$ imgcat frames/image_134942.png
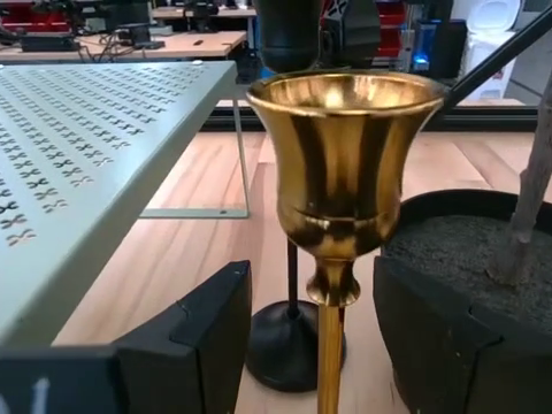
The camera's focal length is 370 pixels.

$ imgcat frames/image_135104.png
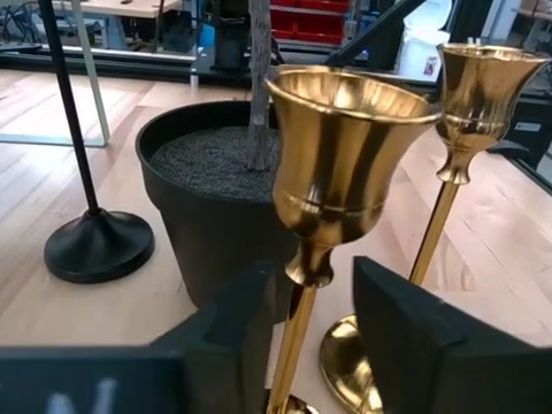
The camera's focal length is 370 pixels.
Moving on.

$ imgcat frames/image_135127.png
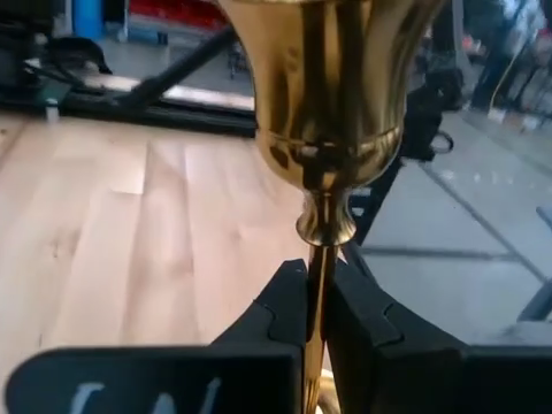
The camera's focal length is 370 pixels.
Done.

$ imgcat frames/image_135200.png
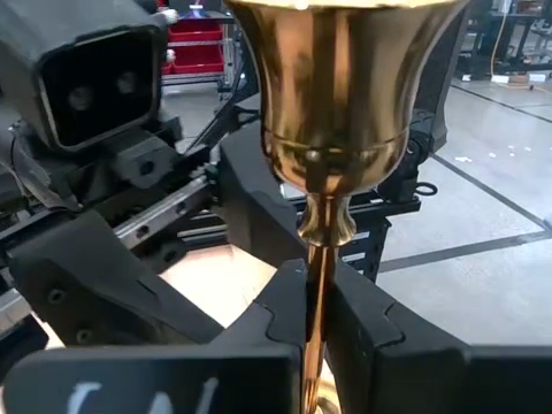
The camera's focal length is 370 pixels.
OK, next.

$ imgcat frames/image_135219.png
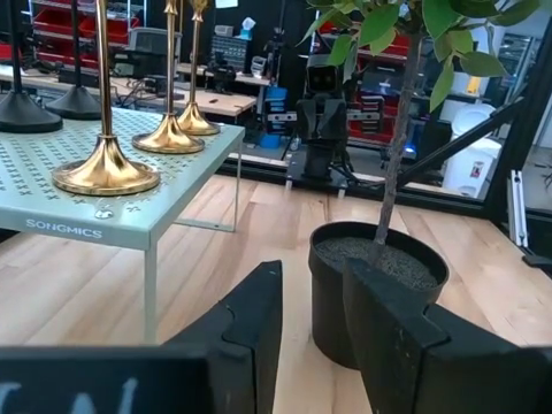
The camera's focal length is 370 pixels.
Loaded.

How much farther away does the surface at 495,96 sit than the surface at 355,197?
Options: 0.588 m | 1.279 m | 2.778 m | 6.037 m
2.778 m

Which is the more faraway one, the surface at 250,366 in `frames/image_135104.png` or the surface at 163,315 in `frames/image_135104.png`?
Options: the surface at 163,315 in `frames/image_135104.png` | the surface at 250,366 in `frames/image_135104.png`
the surface at 163,315 in `frames/image_135104.png`

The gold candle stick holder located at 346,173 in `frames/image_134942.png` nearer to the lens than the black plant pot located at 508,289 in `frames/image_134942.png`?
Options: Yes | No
Yes

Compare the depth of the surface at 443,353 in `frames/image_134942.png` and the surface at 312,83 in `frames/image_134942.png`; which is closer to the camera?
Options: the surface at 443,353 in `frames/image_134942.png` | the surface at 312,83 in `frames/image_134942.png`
the surface at 443,353 in `frames/image_134942.png`

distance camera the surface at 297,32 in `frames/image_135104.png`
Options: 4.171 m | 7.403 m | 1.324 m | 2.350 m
4.171 m

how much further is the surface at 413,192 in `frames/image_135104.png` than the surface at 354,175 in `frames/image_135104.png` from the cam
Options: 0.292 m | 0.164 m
0.292 m

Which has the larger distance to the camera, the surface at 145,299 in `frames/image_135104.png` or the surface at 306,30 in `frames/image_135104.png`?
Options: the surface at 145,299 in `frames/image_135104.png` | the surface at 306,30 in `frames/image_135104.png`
the surface at 306,30 in `frames/image_135104.png`

